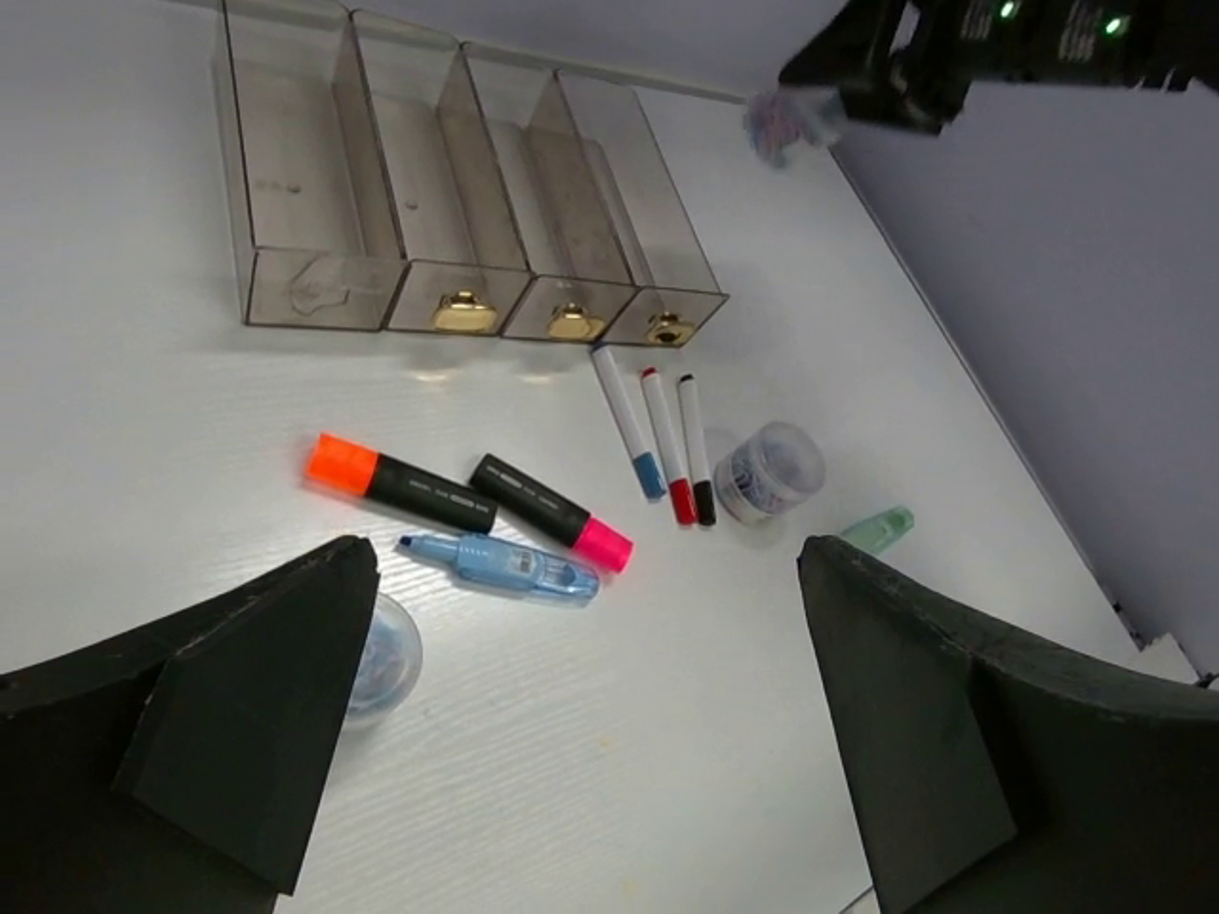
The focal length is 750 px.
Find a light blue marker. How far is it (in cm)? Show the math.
Position in the image: (499, 566)
Opposite edges: (400, 539), (598, 589)
Span in the image = √((598 - 400)² + (589 - 539)²) = 204 px
Real span ≈ 11.7 cm
Distance from the camera = focal length × real span / span in the image = 750 × 11.7 / 204 = 43.0 cm
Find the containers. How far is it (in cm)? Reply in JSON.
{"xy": [439, 208], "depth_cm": 53.1}
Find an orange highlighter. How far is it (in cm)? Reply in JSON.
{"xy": [397, 482], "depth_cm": 40.1}
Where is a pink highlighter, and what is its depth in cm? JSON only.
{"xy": [553, 511], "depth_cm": 44.1}
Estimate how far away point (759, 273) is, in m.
0.692
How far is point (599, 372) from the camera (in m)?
0.532
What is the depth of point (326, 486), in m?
0.396
